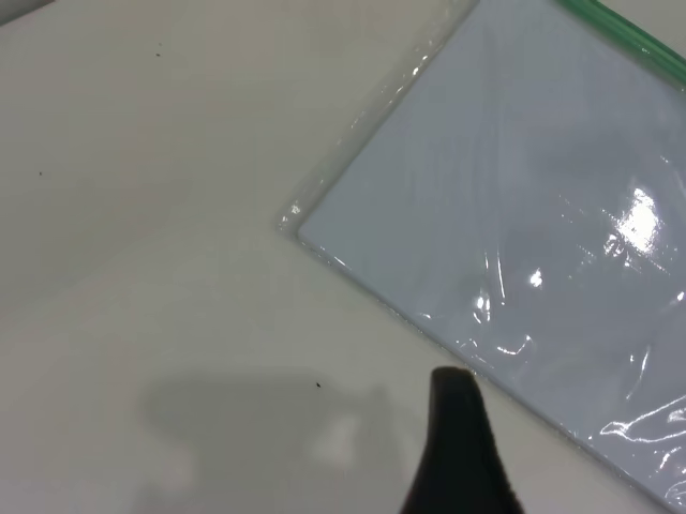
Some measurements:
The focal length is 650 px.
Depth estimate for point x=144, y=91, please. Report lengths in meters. approx. 0.376 meters
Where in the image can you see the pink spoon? can't see any pink spoon
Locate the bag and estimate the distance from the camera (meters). x=513, y=192, 0.381 meters
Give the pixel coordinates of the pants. pants not found
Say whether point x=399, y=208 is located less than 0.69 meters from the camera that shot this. yes
